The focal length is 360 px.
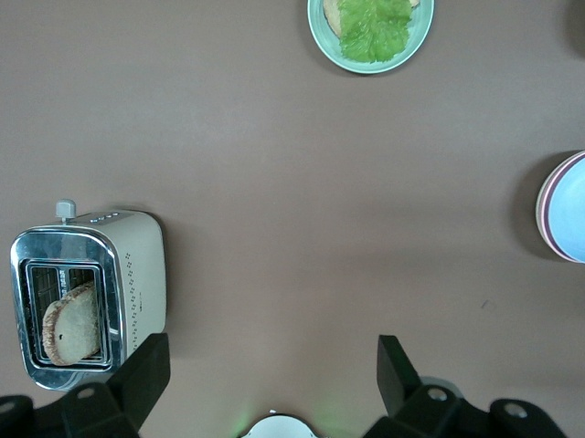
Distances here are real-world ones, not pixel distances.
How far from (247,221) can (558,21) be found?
0.616 metres

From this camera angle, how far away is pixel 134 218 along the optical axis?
58.7 centimetres

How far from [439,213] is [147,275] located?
0.512 meters

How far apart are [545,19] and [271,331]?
0.715 m

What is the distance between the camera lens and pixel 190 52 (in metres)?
0.595

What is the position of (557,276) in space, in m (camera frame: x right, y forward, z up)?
(0.487, 0.652, -0.101)

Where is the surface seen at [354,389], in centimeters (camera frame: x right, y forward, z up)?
(11.7, 69.9, -33.0)

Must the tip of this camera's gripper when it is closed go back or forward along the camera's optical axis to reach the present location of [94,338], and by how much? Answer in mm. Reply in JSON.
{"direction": "forward", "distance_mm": 337}

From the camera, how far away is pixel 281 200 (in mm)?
635

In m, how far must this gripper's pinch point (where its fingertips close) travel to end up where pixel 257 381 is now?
0.597

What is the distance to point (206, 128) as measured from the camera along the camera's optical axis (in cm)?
61.6

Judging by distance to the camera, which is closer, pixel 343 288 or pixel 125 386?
pixel 125 386

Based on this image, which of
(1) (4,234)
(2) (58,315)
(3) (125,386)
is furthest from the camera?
(1) (4,234)

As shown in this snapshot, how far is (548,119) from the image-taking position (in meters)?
0.603

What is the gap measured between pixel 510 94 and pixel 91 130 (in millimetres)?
728

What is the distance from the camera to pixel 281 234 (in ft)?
2.120

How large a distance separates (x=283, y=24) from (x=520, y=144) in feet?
1.495

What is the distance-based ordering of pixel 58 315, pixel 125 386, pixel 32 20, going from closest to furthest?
pixel 125 386
pixel 58 315
pixel 32 20

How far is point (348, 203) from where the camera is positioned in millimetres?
634

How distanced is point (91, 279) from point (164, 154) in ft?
0.802

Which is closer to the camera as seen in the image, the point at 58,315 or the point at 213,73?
the point at 58,315

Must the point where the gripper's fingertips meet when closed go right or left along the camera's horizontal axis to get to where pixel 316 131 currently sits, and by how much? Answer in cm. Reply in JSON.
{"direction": "right", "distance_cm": 4.7}

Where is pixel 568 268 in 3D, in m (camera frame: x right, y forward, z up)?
(0.504, 0.649, -0.085)

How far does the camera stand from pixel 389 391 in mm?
130

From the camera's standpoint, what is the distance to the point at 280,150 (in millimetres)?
620

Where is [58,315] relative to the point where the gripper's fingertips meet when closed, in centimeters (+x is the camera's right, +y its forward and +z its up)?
(-28.9, 27.8, -5.4)

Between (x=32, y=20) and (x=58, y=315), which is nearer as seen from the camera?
(x=58, y=315)
